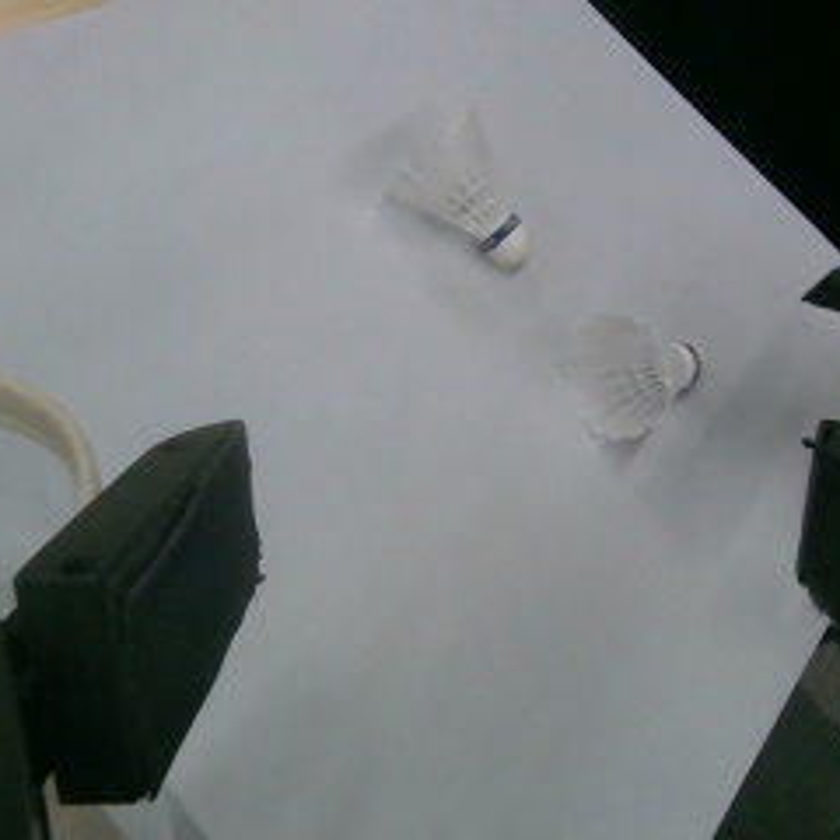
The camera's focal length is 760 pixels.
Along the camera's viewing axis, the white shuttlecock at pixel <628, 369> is 16.5 inches out.
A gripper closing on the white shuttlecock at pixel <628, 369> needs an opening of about 2.4 inches.
